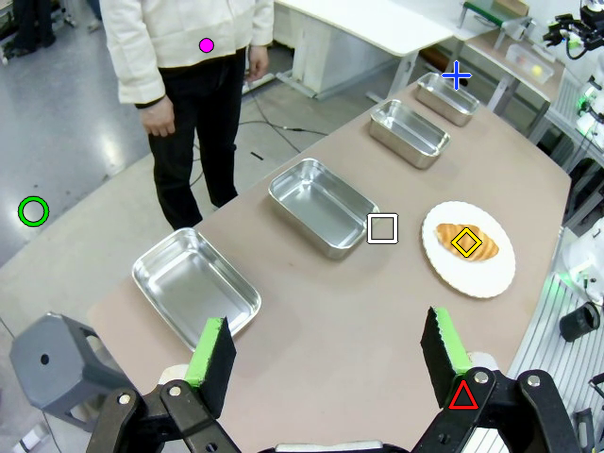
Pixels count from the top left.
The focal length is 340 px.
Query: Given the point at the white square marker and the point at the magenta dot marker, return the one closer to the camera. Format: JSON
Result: {"value": "point at the white square marker"}
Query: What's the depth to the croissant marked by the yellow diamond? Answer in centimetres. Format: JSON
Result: {"value_cm": 60.8}
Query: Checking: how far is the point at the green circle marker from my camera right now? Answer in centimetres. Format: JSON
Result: {"value_cm": 151.8}
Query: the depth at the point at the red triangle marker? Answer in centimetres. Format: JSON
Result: {"value_cm": 8.1}
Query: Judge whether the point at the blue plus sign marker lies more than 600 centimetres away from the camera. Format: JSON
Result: {"value": false}
